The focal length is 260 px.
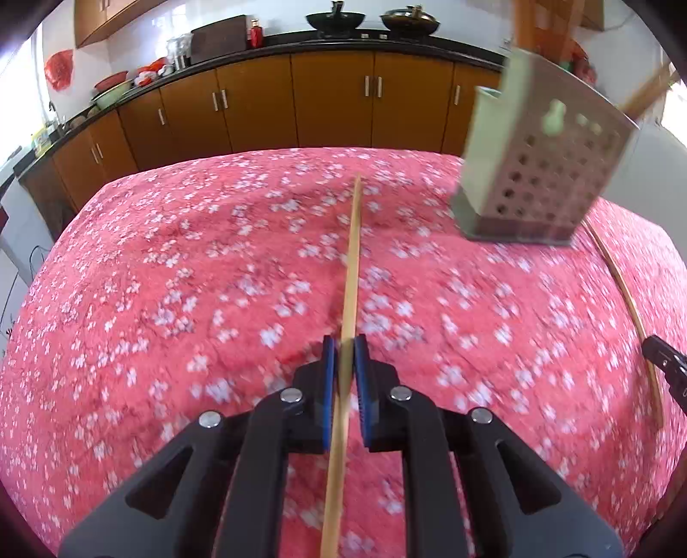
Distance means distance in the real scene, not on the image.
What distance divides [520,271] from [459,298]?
63mm

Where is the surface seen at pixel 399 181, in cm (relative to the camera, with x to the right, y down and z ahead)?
(5.2, -9.0, 22.4)

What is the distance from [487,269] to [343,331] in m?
0.110

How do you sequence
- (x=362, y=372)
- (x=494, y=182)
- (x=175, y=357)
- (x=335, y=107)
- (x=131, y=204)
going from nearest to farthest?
(x=362, y=372) → (x=175, y=357) → (x=494, y=182) → (x=131, y=204) → (x=335, y=107)

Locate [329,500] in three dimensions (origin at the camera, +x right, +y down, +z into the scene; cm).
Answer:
(-0.5, 9.0, 8.0)

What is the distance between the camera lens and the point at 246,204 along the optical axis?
8.06 inches

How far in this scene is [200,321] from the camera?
5.46 inches

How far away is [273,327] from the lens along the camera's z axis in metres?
0.137

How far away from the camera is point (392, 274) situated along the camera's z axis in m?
0.161

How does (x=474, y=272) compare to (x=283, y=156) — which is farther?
(x=283, y=156)

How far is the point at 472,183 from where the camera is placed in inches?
6.69

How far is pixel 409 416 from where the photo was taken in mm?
68

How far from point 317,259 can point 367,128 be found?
4.173 feet

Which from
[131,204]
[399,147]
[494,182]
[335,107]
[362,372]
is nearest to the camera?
[362,372]

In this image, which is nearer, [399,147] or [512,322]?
[512,322]

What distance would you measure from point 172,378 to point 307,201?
163 millimetres

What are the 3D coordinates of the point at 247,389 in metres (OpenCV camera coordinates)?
(-0.046, 0.053, 0.116)

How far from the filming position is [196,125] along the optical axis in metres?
1.119

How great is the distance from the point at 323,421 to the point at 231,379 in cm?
7.0

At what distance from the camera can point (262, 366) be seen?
0.124 metres

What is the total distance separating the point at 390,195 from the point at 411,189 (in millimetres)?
22

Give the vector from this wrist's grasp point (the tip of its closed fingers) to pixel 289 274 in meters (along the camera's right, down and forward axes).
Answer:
(-0.032, -0.038, 0.029)

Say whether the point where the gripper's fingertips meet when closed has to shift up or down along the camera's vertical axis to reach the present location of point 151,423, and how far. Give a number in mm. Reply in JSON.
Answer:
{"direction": "down", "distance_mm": 42}

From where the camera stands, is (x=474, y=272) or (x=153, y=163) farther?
(x=153, y=163)

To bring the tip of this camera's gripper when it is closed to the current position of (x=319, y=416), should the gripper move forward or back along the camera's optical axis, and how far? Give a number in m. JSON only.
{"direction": "back", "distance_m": 0.059}

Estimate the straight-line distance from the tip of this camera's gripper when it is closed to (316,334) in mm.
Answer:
16

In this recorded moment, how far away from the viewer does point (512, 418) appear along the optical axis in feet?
0.332
